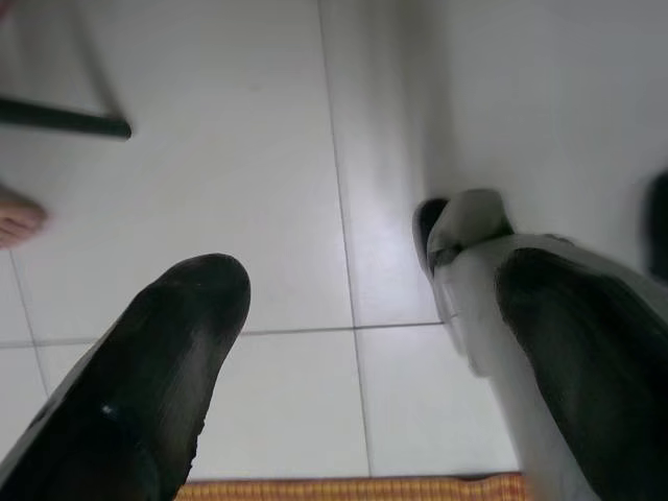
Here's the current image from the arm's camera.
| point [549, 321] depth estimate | 8 centimetres |
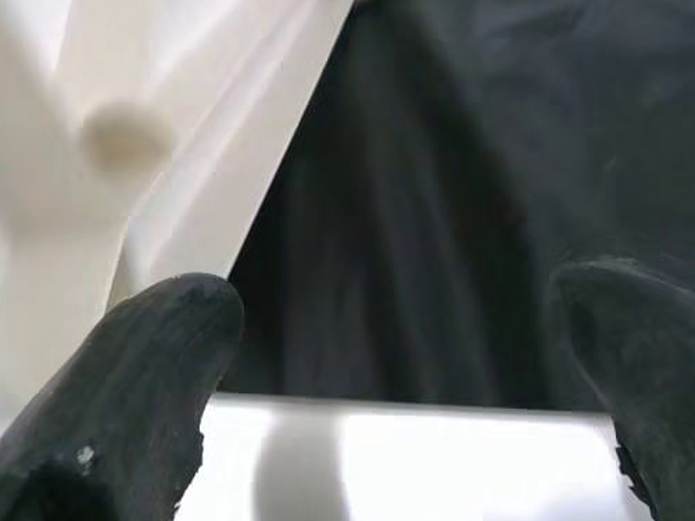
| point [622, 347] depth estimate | 8 centimetres |
